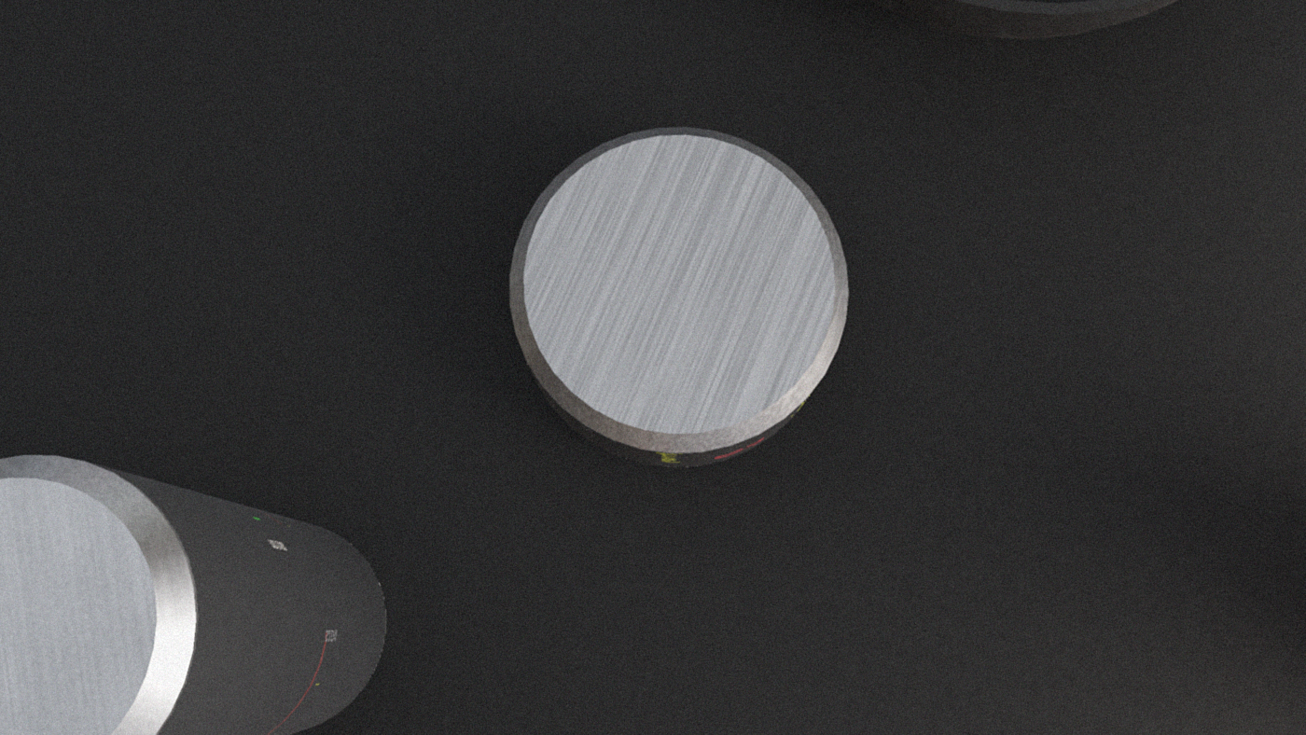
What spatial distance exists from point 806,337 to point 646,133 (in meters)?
0.067

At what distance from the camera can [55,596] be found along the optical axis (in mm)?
165

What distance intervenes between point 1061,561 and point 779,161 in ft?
0.423

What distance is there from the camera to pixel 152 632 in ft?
0.539

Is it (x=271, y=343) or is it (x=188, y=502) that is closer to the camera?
(x=188, y=502)

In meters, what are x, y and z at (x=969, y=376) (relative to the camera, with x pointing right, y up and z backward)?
(0.087, -0.002, -0.310)

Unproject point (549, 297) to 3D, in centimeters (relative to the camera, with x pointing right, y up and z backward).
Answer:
(-2.5, 1.7, -27.8)

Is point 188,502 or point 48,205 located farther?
point 48,205

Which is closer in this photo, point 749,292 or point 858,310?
point 749,292

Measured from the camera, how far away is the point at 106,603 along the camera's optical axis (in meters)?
0.165

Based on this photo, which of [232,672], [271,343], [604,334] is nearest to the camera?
[232,672]

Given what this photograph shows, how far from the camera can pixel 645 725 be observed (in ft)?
0.952

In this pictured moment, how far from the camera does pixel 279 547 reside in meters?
0.222

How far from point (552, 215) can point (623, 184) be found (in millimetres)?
20

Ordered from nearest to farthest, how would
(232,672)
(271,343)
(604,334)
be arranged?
(232,672) → (604,334) → (271,343)

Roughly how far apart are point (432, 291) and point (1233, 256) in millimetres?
225

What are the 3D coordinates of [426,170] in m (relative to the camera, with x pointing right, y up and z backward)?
(-0.065, 0.056, -0.323)

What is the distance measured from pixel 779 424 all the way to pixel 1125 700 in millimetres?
116

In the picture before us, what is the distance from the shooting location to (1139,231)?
0.320 meters

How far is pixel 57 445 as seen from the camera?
12.01 inches

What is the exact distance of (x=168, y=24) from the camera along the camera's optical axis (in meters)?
0.332

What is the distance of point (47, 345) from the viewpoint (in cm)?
31.1

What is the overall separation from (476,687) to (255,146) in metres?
0.164
